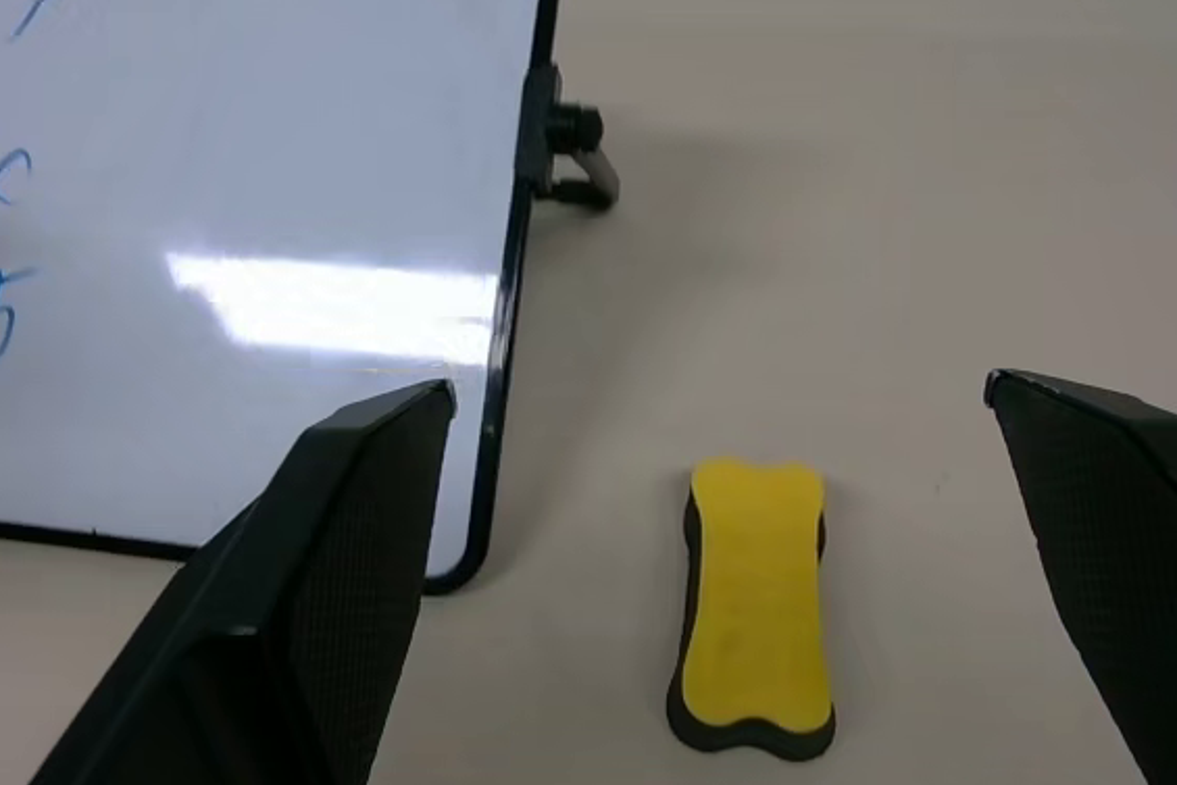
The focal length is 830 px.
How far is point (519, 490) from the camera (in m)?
0.24
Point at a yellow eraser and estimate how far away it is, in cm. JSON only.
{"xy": [753, 673], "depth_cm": 19.0}
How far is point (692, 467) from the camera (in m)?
0.25
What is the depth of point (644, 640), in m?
0.21
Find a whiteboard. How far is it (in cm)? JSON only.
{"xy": [253, 73], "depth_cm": 23.8}
